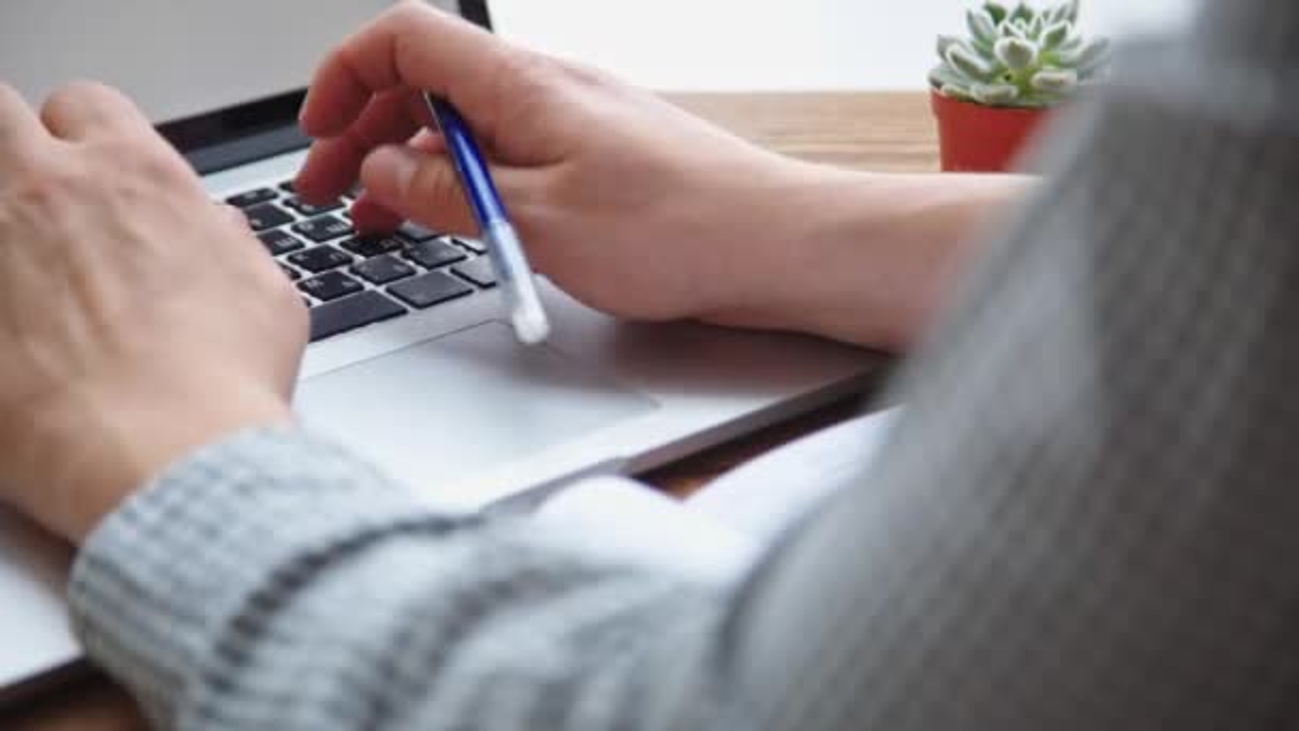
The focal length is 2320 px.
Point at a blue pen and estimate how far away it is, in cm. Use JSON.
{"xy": [492, 225], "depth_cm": 71.3}
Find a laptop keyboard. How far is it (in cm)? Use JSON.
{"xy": [360, 261], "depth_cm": 78.9}
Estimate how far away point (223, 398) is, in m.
0.581
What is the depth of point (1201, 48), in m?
0.419
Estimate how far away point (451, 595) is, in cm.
49.3
